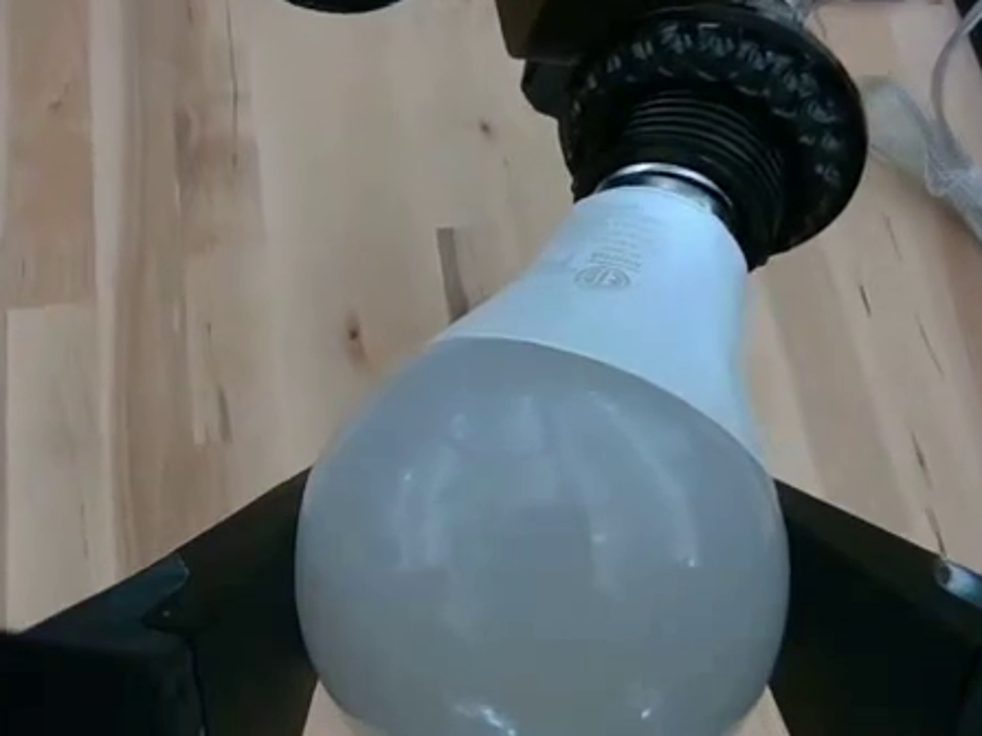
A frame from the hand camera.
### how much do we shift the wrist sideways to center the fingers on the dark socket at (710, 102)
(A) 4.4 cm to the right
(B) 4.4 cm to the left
A

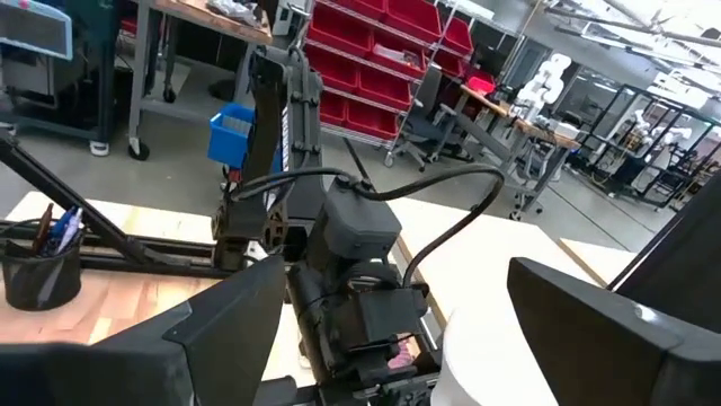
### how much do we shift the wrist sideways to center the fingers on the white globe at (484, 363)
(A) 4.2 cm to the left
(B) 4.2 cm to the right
B

